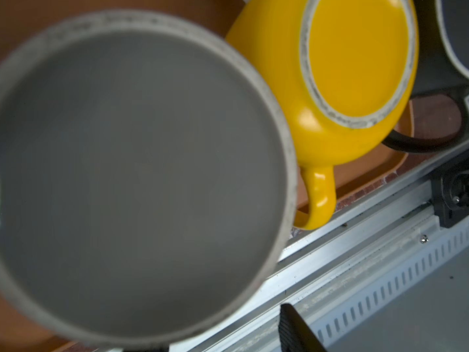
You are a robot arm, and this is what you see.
To get the yellow ceramic mug @ 331,49 more centred, should the arm rotate the camera a bit right? yes
Which side of the photo is the orange tray @ 368,169 on, right or left? right
